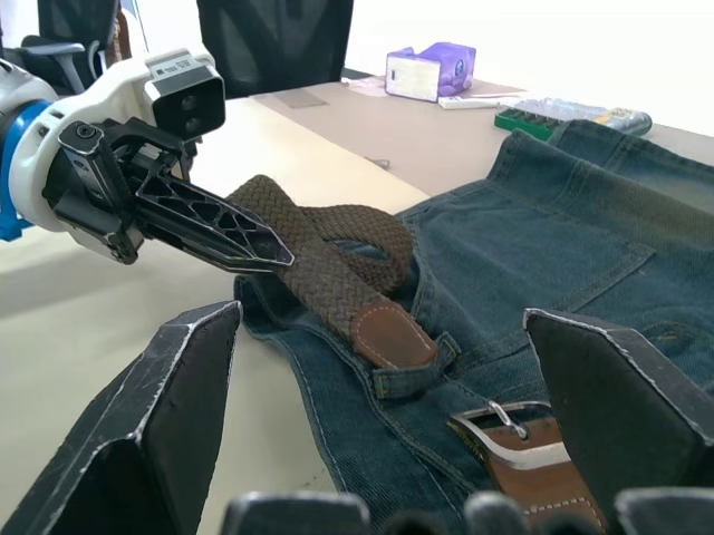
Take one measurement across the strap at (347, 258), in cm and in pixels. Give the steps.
Actual size ≈ 12.1 cm
Opposite edges: (265, 176), (435, 346)
Apparent size = √((435 − 265)² + (346 − 176)²) = 240 px
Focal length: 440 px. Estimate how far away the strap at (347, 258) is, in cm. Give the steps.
Distance = focal length × actual size ÷ apparent size = 440 × 12.1 ÷ 240 = 22.2 cm
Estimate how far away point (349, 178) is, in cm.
42.7
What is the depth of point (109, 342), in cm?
23.8
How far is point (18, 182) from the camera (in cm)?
18.9
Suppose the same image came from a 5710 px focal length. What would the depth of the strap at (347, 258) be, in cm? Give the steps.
Distance = focal length × actual size ÷ apparent size = 5710 × 12.1 ÷ 240 = 287.9 cm
